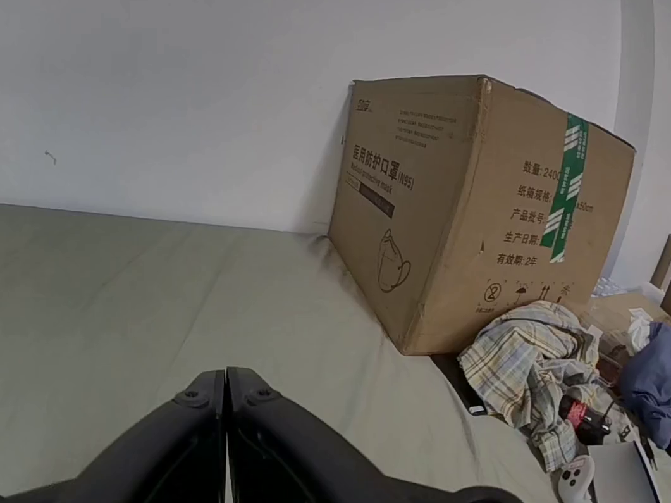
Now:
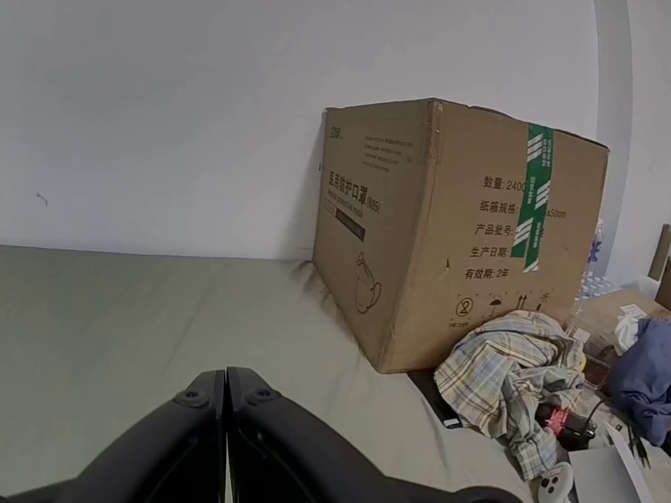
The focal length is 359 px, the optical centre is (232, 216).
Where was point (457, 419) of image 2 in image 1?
[482, 406]
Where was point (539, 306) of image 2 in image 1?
[559, 298]
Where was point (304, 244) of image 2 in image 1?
[321, 218]
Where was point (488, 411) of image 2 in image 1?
[512, 400]
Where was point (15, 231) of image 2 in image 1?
[20, 190]
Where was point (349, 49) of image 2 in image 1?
[380, 22]
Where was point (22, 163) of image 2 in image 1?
[31, 119]
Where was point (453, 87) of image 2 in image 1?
[480, 72]
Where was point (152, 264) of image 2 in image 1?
[164, 229]
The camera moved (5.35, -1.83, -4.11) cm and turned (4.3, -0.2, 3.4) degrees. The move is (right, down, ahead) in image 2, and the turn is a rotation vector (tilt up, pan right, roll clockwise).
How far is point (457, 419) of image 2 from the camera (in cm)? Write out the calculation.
Match in image 1: (482, 406)
Lens distortion: too large to triangulate
Depth by eye ≈ 45.1 cm
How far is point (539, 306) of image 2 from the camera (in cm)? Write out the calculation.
Match in image 1: (559, 298)
Lens distortion: too large to triangulate
Depth by eye ≈ 57.2 cm
